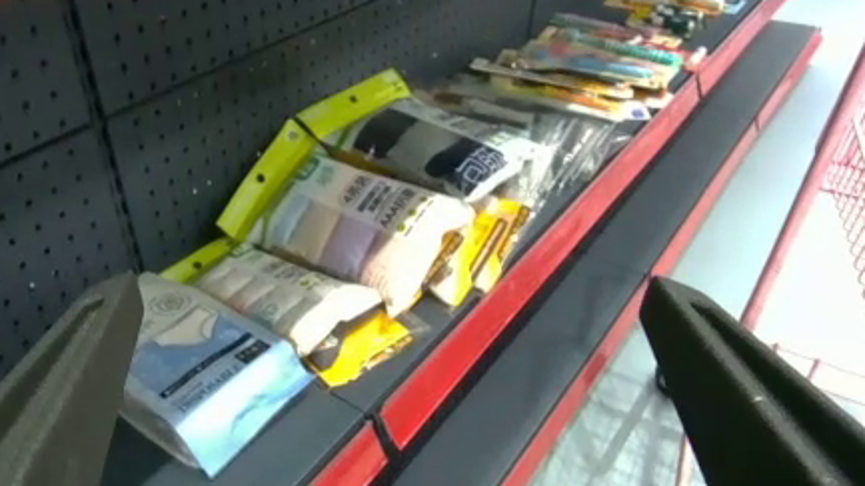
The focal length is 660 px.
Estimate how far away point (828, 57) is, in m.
2.393
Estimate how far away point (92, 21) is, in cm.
54.3
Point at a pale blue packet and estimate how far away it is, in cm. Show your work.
Position in the image: (208, 373)
Endpoints: (148, 439), (237, 312)
Size in pixels = sqrt((237 - 148)**2 + (439 - 312)**2) = 155 px
Physical size ~ 12.9 cm
Distance from the camera = focal length * physical size / size in pixels = 660 * 12.9 / 155 = 54.9 cm
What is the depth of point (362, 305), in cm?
58.9
